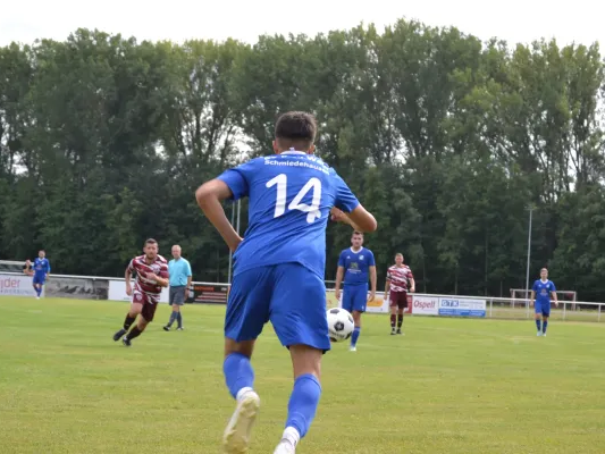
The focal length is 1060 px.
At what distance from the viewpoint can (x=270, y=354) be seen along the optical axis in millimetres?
17714

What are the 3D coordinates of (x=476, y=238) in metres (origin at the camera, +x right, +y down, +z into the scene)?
(11.50, 0.79, 70.12)

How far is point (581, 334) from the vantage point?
106 ft

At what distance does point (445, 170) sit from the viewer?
231 feet

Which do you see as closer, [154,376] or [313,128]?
[313,128]

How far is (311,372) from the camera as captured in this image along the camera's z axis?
5989 millimetres

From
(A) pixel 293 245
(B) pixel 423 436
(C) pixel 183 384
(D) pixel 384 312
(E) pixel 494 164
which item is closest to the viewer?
(A) pixel 293 245

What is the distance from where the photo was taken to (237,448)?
5.52 m

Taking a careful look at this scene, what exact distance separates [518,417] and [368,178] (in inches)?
2387

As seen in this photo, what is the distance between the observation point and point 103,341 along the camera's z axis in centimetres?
1988

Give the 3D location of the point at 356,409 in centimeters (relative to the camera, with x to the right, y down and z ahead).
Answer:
(52, 174, 1011)

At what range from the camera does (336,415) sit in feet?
31.3

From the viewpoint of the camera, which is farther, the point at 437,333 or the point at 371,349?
the point at 437,333

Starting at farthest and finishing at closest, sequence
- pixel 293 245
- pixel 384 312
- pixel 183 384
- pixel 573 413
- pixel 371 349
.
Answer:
pixel 384 312 > pixel 371 349 > pixel 183 384 > pixel 573 413 > pixel 293 245

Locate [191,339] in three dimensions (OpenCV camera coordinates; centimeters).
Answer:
(-227, 230, 2152)

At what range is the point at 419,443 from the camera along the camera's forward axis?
7970 millimetres

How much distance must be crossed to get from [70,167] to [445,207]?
88.8 ft

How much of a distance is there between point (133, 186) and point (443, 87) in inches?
901

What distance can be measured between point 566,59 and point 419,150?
11.7 meters

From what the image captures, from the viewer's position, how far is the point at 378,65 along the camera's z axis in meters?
73.1

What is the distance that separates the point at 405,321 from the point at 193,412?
28.5 meters

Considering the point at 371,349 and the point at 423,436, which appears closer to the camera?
the point at 423,436

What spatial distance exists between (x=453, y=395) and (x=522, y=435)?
304cm
